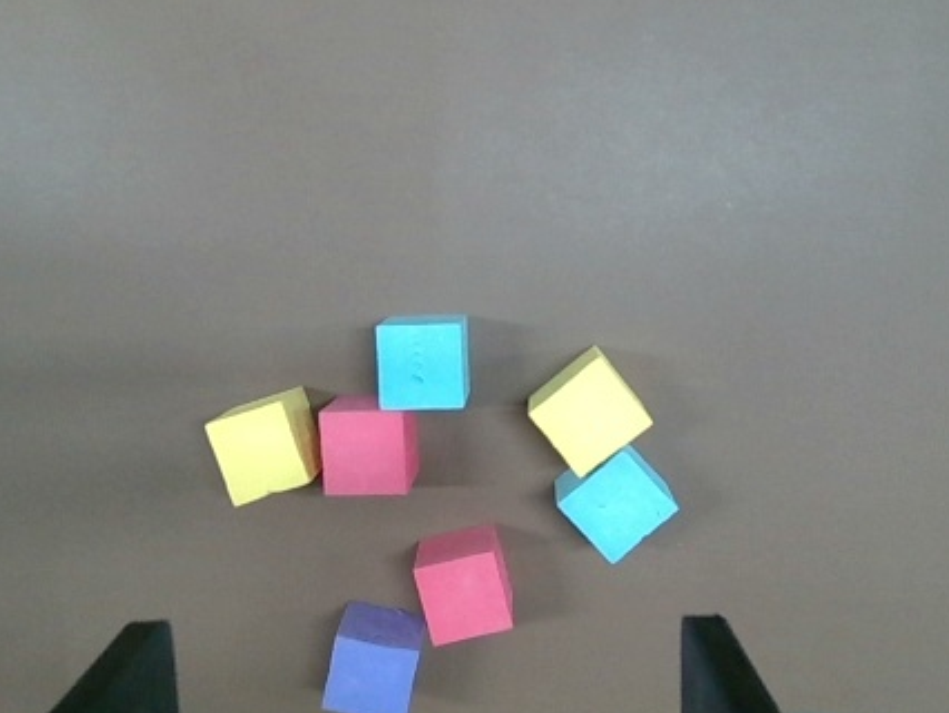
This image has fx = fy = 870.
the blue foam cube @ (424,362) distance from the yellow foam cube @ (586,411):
0.115 m
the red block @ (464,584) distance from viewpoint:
0.602 m
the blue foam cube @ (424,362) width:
0.063 m
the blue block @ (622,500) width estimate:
0.064 m
